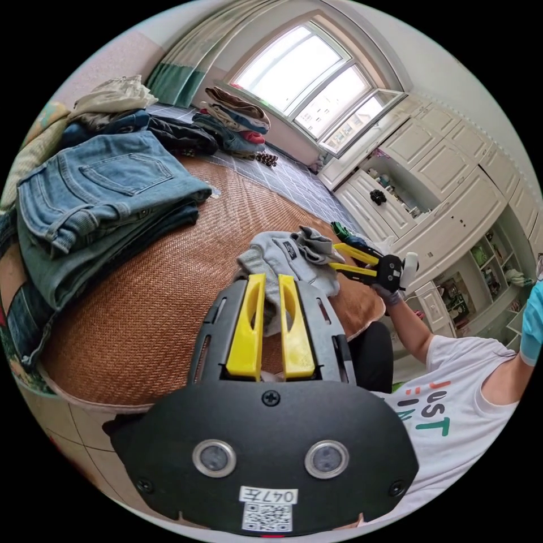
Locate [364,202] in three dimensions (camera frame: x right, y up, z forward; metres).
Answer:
(1.452, 1.162, 2.137)

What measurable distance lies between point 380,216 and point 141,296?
266.9 centimetres

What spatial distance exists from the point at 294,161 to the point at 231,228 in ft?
10.115

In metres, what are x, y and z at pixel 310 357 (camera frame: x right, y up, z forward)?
(0.018, -0.038, 0.068)

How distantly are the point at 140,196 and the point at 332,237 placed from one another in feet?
3.955

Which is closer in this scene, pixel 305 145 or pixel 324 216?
pixel 324 216

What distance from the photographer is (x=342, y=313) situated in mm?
628

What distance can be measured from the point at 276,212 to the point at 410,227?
205.1cm

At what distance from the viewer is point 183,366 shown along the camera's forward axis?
0.203 m

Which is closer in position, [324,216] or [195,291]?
[195,291]

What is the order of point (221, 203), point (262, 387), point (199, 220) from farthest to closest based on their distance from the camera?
point (221, 203), point (199, 220), point (262, 387)

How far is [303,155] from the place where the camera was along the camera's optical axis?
2600mm

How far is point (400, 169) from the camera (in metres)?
1.765

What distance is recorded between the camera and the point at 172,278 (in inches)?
10.13

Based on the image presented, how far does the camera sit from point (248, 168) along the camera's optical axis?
0.902 metres

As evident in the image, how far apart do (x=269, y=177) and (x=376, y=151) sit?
2.403 metres

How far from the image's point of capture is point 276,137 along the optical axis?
86.12 inches

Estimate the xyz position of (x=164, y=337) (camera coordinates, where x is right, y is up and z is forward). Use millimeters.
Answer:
(-170, -97, 203)

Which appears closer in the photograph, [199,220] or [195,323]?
[195,323]

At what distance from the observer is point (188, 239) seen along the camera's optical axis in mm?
330

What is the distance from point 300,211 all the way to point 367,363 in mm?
1004

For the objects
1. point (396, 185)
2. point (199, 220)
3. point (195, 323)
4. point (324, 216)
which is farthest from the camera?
point (396, 185)

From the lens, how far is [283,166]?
5.687 feet
